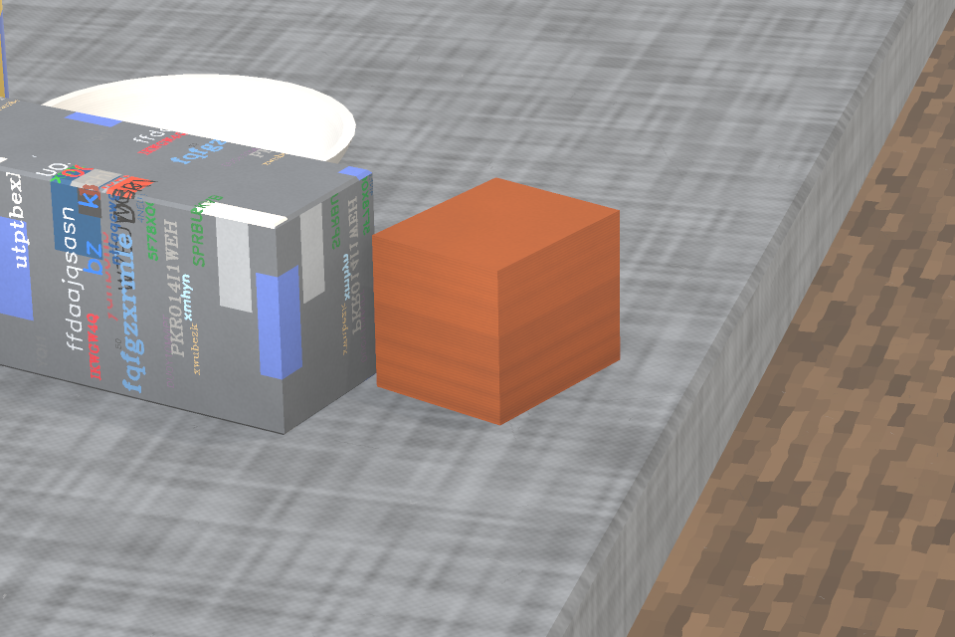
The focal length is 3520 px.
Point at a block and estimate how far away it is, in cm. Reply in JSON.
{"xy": [496, 299], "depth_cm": 73.2}
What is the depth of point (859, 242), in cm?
332.2
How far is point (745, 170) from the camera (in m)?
0.880
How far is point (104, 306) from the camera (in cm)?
75.4
